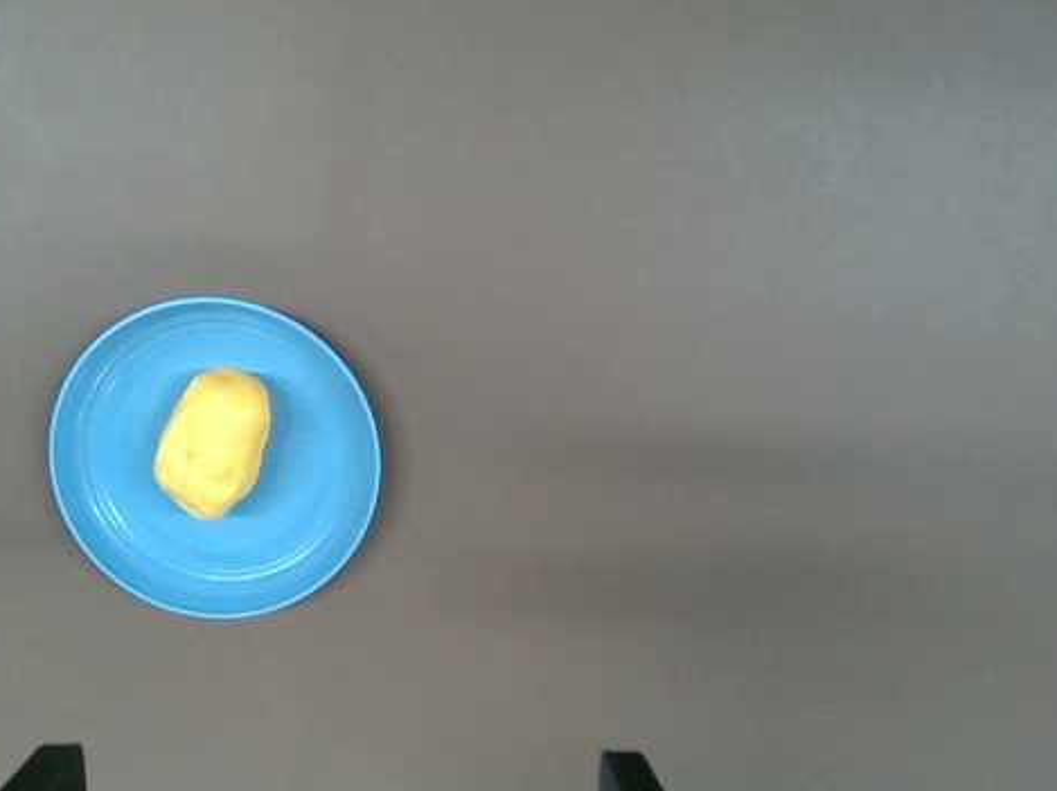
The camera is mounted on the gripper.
Question: I need the width of the plate seen at (260, 560). Report lengths in metres.
Answer: around 0.20 m

Question: Measure the potato seen at (215, 436) to the plate seen at (260, 560), straight line. Report lengths in metres.
Answer: around 0.10 m

Question: depth from camera for the plate seen at (260, 560)
Report lengths in metres.
Answer: around 0.55 m

Question: would the potato seen at (215, 436) be more than 0.1 m across
Answer: nope

Question: Looking at this picture, how long is the potato seen at (215, 436) (metres)?
Answer: around 0.09 m

